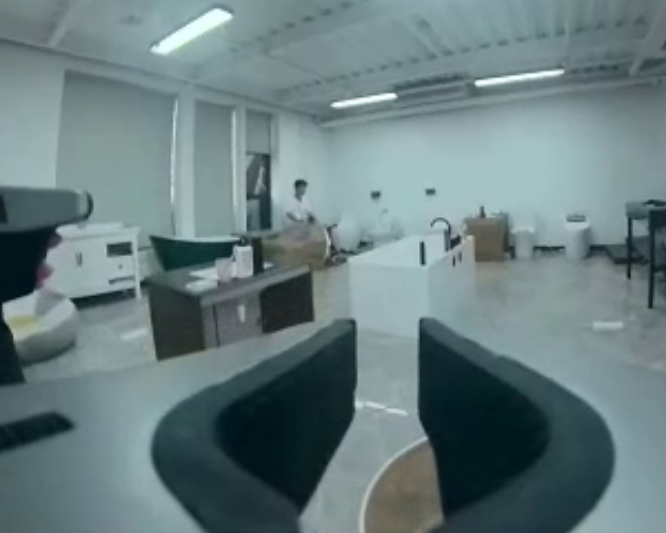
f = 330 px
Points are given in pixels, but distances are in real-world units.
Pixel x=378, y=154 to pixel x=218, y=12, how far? around 4.00 meters
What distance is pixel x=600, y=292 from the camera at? around 2.66 meters
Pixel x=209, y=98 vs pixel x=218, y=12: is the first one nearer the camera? no
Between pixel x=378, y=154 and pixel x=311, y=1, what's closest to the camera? pixel x=311, y=1
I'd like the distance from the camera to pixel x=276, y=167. around 5.29 meters
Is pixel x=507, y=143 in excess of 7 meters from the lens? no
